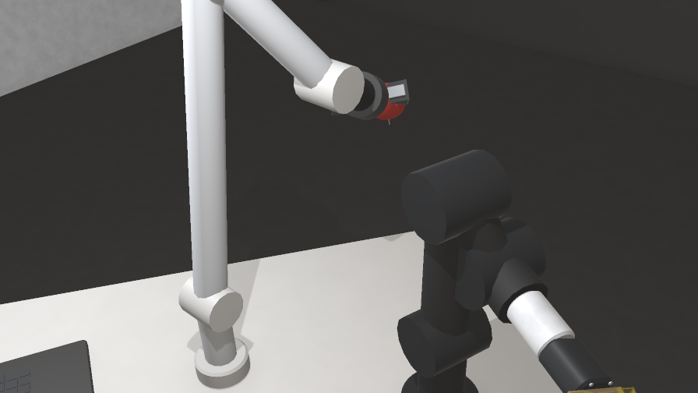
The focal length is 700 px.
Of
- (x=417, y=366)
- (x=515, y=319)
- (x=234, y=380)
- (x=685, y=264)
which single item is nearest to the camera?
(x=515, y=319)

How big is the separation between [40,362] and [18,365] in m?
0.035

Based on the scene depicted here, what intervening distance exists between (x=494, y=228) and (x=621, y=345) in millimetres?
1548

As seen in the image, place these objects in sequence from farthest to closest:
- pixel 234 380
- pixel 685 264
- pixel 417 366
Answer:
pixel 685 264 > pixel 234 380 > pixel 417 366

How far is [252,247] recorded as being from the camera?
2635 millimetres

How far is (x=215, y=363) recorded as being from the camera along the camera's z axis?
3.617 feet

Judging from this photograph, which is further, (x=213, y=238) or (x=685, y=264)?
(x=685, y=264)

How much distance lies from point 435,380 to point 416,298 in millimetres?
301

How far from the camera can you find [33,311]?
127.6 centimetres

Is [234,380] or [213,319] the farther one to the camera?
[234,380]

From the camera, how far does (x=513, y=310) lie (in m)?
0.813

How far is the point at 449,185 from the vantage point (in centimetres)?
79.2

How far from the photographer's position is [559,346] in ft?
2.492

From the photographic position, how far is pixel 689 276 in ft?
7.944

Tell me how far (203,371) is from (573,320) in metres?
1.505

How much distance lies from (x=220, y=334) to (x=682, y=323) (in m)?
1.720

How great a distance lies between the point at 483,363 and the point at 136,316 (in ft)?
1.998

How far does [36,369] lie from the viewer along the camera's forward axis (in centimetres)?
114.2

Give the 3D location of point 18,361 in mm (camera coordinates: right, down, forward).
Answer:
(-544, 271, 1159)

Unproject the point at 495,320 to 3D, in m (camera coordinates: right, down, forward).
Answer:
(0.253, 0.214, 1.219)

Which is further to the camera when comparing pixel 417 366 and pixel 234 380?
pixel 234 380

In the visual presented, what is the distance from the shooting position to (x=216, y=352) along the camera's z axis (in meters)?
1.089

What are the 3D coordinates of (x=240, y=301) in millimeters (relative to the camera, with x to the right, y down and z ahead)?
(-163, 158, 1060)
